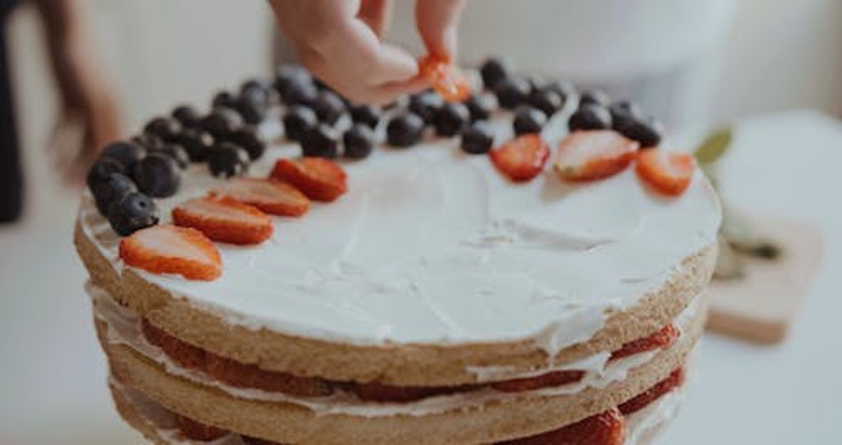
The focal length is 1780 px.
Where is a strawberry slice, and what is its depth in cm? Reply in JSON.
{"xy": [172, 251], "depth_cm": 55.3}
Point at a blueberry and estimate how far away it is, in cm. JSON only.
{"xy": [132, 213], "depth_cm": 57.5}
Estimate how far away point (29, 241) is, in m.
0.752
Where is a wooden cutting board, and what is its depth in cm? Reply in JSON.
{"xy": [768, 285], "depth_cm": 73.7}
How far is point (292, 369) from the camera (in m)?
0.529
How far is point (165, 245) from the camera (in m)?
0.557
